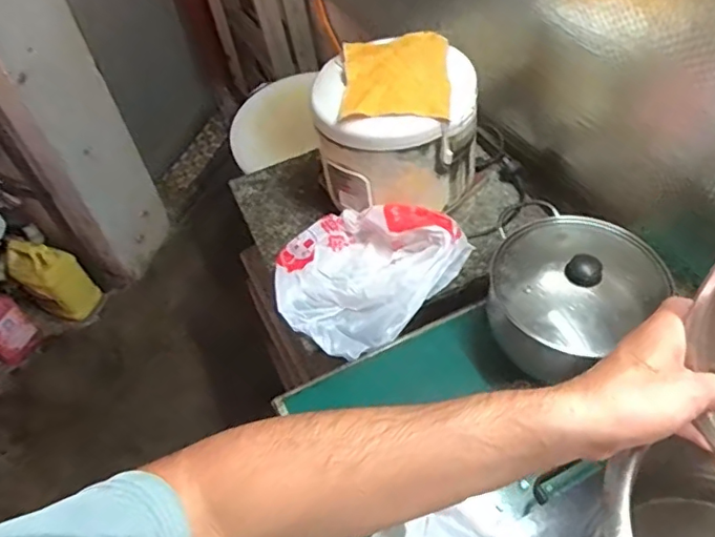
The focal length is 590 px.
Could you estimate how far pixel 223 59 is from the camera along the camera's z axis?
2.421 m

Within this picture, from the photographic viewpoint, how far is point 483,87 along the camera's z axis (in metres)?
1.150

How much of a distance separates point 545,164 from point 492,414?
885mm

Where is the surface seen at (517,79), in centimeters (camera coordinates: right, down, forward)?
(30.4, -35.9, 112.1)

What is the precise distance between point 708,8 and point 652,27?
7.7cm

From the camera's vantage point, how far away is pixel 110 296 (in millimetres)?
2191

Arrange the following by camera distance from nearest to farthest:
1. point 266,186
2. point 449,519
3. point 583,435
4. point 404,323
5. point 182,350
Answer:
point 583,435 → point 449,519 → point 404,323 → point 266,186 → point 182,350

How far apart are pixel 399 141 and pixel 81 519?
68.6 centimetres

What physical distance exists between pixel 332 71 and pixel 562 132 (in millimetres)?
454

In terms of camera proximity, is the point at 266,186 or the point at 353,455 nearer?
the point at 353,455

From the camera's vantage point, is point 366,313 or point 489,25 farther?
point 489,25

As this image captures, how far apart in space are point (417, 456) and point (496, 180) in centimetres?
84.8

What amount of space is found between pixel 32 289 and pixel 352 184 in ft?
4.791

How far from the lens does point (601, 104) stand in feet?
3.295

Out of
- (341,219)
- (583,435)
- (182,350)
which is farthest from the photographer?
(182,350)

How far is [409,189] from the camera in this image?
940mm

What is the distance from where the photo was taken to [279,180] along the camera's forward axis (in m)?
1.207

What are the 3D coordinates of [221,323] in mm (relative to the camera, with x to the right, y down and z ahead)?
(-473, 189, 2057)

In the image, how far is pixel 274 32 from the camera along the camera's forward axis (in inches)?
72.42

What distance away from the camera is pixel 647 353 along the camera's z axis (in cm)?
36.1

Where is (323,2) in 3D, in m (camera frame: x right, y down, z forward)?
(-0.103, -0.820, 1.835)

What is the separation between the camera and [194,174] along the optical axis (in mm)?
2372

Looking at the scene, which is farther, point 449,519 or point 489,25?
point 489,25
